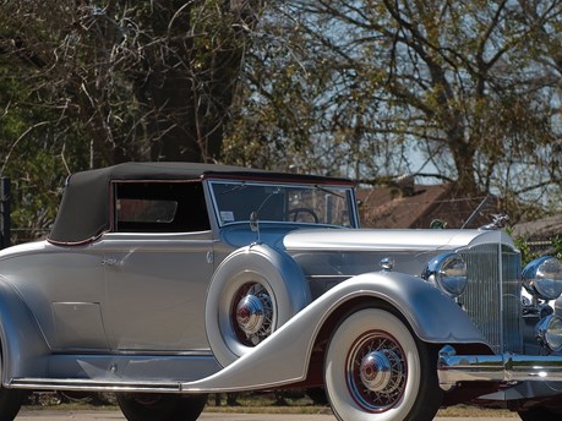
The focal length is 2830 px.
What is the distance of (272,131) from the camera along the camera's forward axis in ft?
119

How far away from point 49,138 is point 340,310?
1019 inches

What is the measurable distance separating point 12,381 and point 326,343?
9.80ft

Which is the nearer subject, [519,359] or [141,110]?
[519,359]

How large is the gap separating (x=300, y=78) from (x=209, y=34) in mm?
1205

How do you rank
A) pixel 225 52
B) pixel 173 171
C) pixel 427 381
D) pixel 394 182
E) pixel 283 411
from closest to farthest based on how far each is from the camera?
pixel 427 381, pixel 173 171, pixel 283 411, pixel 225 52, pixel 394 182

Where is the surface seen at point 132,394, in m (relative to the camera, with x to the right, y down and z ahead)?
(-1.16, 1.44, 22.06)

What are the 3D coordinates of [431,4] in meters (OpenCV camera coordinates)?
(2.71, -3.71, 50.90)

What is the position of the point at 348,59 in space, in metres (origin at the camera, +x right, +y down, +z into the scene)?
(0.85, -1.91, 35.81)

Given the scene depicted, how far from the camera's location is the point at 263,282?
733 inches

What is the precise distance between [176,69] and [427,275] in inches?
684

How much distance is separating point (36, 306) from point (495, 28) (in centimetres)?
3576

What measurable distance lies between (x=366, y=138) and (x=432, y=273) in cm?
2087

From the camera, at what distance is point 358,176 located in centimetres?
3894

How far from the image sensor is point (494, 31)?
2220 inches

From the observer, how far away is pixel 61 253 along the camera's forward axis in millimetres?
20698

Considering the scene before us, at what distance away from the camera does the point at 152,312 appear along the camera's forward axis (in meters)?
19.9

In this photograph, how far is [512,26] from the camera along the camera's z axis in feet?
184

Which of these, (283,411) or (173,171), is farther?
(283,411)

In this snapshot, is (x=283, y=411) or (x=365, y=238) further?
(x=283, y=411)

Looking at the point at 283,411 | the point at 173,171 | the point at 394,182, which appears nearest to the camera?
the point at 173,171

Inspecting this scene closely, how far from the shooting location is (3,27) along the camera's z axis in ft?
112

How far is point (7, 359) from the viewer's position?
2000 centimetres
